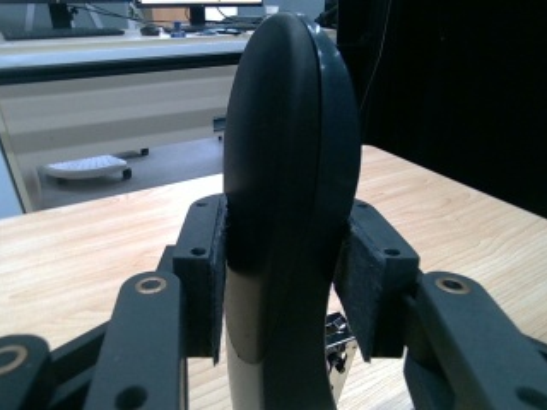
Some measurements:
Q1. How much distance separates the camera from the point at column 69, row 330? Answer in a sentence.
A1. The distance from the camera to the point at column 69, row 330 comes out to 0.32 m.

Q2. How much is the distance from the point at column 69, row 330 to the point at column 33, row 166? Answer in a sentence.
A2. The 3D distance between the point at column 69, row 330 and the point at column 33, row 166 comes to 1.26 m.

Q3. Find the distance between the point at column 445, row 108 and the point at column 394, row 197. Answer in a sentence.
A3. In the real scene, the point at column 445, row 108 and the point at column 394, row 197 are separated by 1.05 m, point to point.

